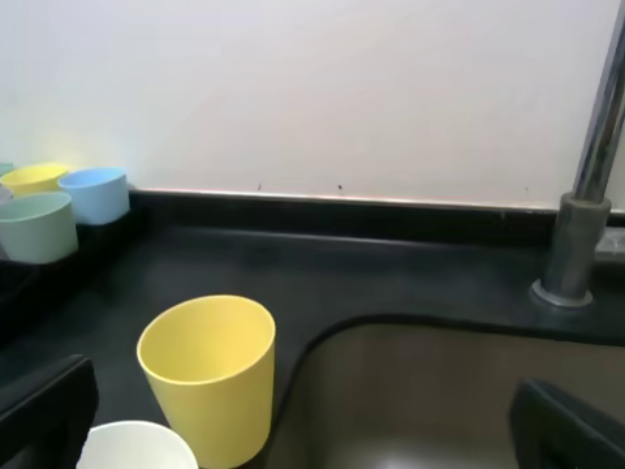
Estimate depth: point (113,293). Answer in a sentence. It's roughly 43.0 cm from the lens.
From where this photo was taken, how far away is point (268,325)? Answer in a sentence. Point (268,325) sits about 25.3 cm away.
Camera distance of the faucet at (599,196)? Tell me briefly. Roughly 36.6 cm.
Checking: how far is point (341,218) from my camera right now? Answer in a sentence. I'd say 50.9 cm.
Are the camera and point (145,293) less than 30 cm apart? No.
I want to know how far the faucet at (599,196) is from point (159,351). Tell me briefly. Roughly 36.8 cm in a straight line.
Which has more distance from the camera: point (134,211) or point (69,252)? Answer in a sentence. That would be point (134,211).
